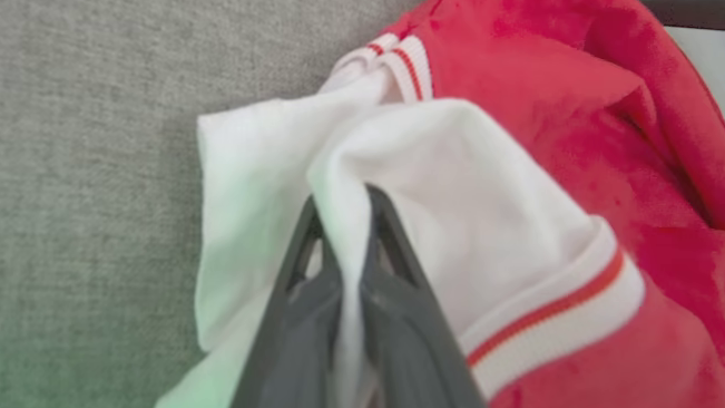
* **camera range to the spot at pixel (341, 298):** 79 mm
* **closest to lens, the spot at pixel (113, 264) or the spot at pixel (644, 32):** The spot at pixel (113, 264)
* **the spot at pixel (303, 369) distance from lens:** 69 mm
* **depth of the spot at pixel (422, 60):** 133 mm
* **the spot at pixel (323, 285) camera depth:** 79 mm
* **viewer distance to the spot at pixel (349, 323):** 80 mm
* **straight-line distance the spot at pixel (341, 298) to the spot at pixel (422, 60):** 74 mm
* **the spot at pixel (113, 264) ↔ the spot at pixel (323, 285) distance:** 47 mm
